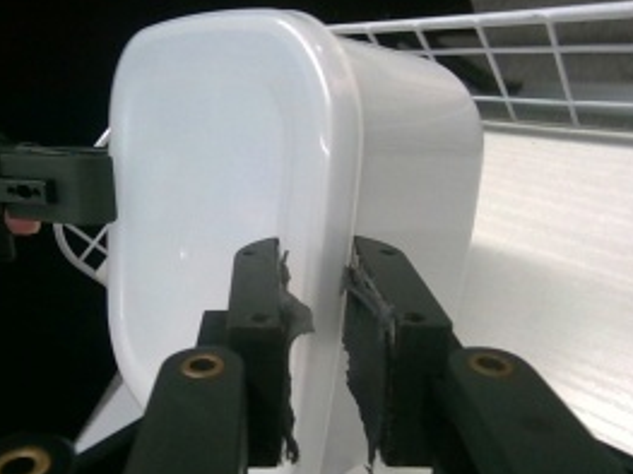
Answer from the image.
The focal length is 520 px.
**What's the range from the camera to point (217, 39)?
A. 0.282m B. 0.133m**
B

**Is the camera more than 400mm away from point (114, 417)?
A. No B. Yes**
B

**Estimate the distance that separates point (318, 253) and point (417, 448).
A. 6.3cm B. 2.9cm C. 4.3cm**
C

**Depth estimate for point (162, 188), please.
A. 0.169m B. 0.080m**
A

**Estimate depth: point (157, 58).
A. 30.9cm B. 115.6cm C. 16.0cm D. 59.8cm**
C

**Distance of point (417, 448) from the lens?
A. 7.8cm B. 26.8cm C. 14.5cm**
A

